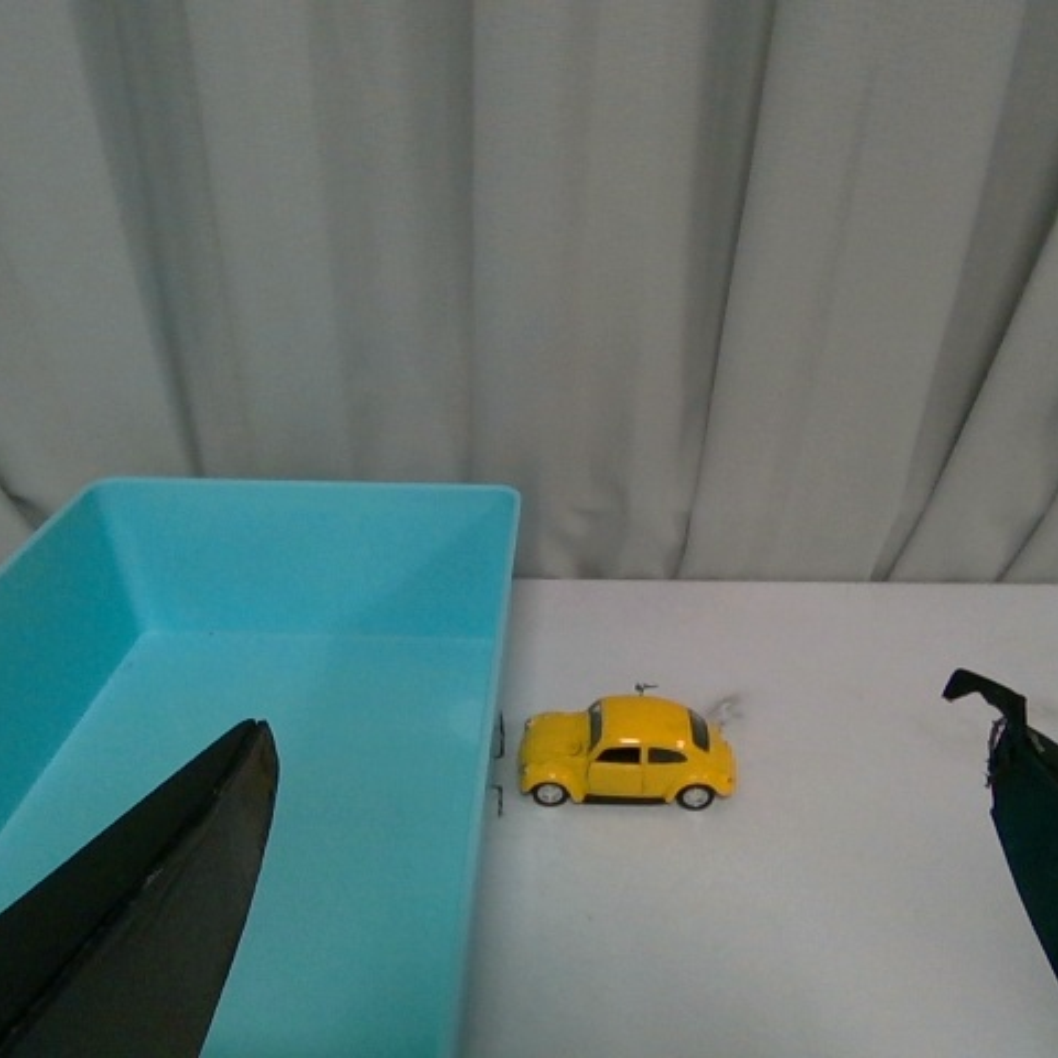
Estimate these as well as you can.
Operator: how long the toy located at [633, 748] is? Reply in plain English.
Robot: It comes to about 102 mm.
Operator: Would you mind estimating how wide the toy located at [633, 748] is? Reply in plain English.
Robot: My estimate is 49 mm.
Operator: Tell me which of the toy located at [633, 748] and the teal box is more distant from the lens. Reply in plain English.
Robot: The farther one is the teal box.
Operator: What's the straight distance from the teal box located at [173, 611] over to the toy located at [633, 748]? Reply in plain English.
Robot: It's about 295 mm.
